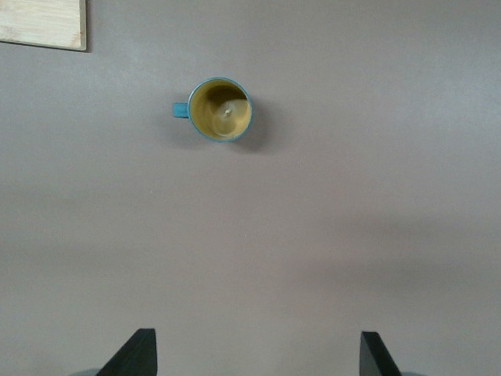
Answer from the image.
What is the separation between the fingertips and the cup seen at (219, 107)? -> 44.5 cm
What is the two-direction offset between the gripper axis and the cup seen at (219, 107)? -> left 8.6 cm / up 17.8 cm
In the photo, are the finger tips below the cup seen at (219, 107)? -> yes
